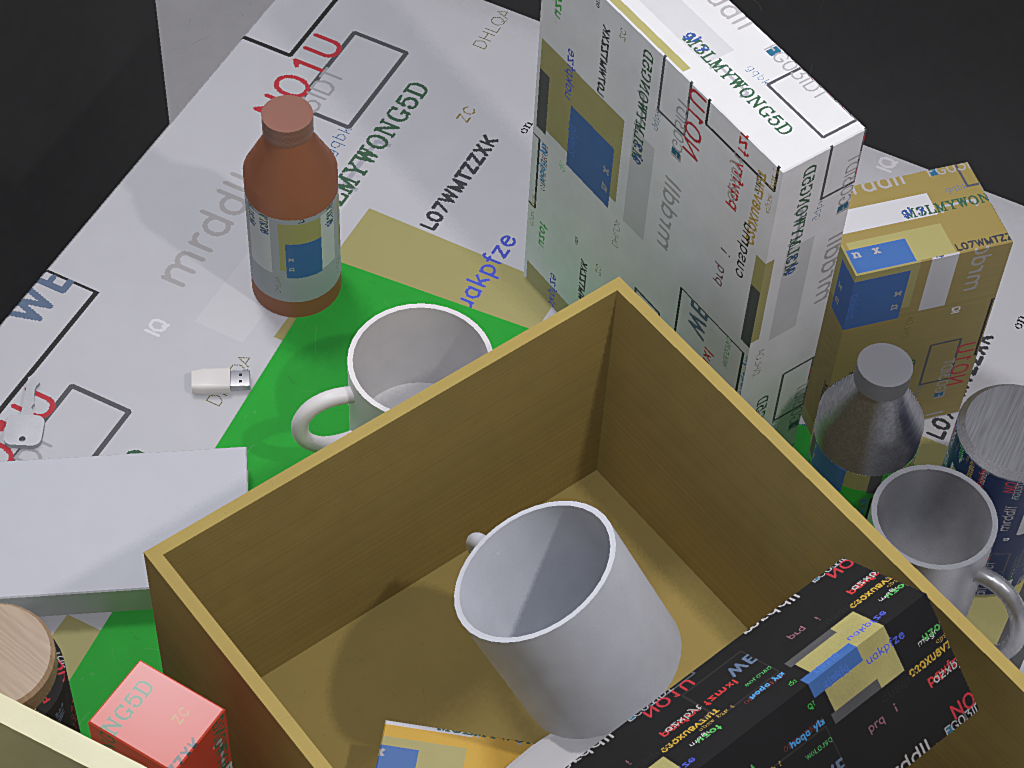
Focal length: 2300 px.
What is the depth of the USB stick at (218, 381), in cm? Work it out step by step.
Physical size ≈ 3.4 cm
Endpoints: (192, 381), (249, 381)
Apparent size = 249 - 192 = 57 px
Depth = focal length * physical size / apparent size = 2300 * 3.4 / 57 = 137.2 cm
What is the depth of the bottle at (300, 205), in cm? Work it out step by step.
Physical size ≈ 5.5 cm
Endpoints: (246, 208), (338, 203)
Apparent size = sqrt((338 - 246)^2 + (208 - 203)^2) = 92 px
Depth = focal length * physical size / apparent size = 2300 * 5.5 / 92 = 137.5 cm
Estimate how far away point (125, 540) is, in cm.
130.1
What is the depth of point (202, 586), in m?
1.166
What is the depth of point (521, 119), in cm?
154.5
